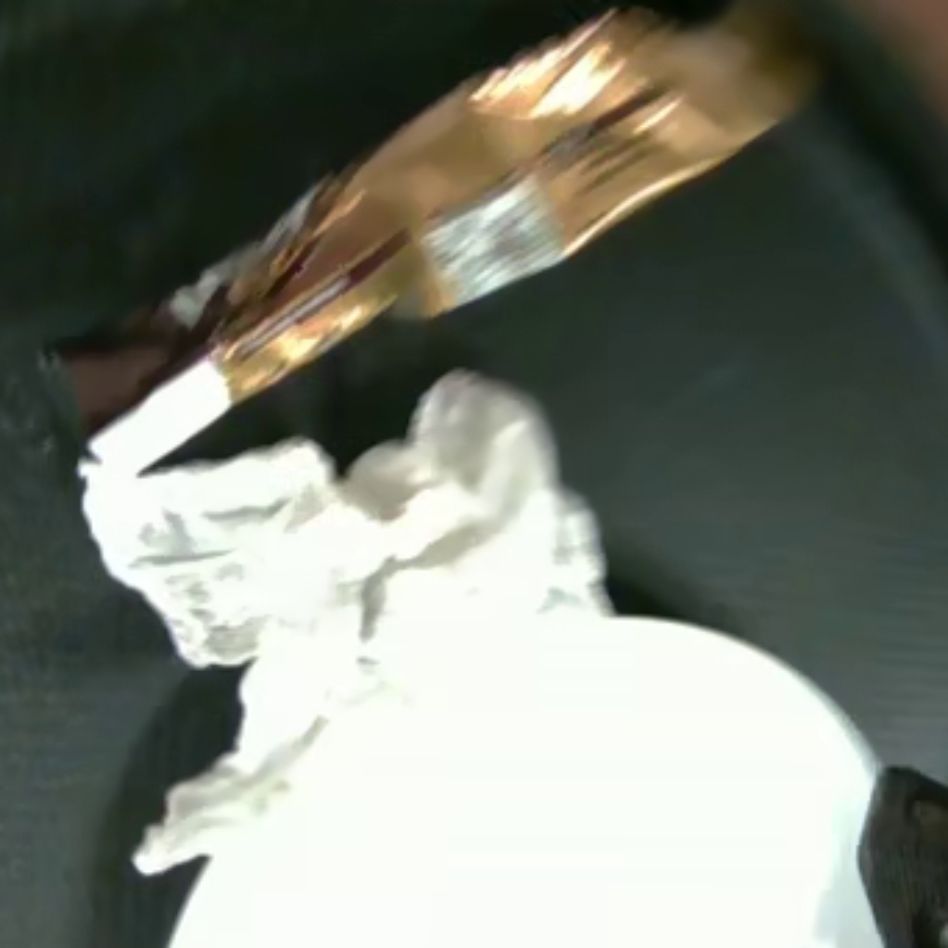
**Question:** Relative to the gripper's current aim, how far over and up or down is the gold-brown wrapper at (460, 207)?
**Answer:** right: 0.6 centimeters and up: 4.7 centimeters

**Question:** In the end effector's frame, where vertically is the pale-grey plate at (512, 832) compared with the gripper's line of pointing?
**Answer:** down: 9.0 centimeters

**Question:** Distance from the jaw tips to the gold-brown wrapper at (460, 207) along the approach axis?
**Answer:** roughly 11.3 centimeters

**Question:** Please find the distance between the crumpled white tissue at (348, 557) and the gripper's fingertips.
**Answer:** roughly 9.3 centimeters

